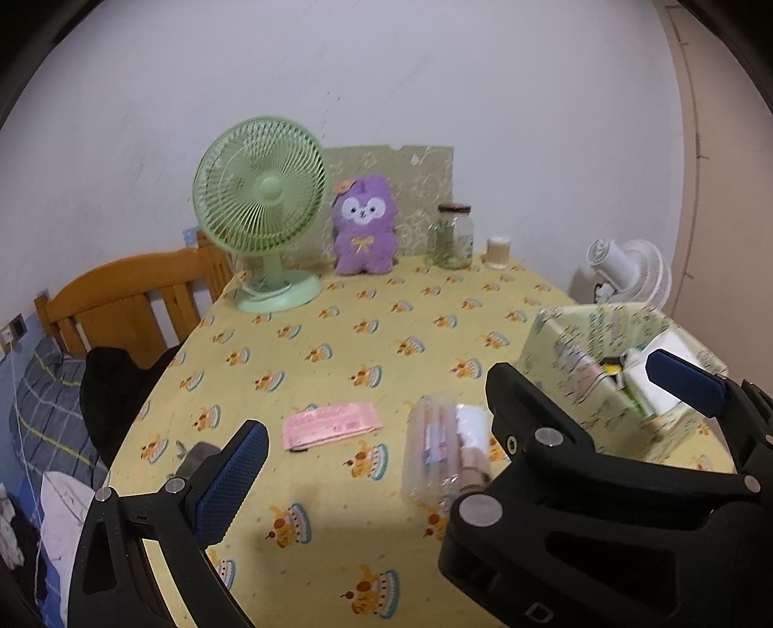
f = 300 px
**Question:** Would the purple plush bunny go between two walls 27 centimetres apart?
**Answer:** Yes

